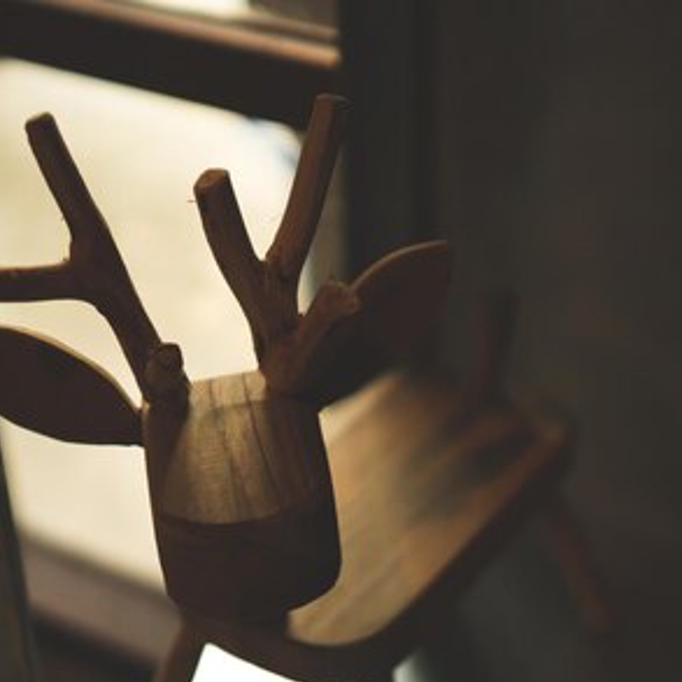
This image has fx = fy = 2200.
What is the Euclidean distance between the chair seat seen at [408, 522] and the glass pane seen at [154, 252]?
1.4 feet.
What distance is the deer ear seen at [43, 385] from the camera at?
4.3 feet.
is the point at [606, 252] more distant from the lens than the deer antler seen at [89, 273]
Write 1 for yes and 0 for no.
1
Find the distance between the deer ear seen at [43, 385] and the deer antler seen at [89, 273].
0.2 feet.
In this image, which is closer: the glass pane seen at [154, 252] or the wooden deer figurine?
The wooden deer figurine.
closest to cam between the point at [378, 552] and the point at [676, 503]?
The point at [378, 552].
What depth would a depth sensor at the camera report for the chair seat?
5.1 feet.
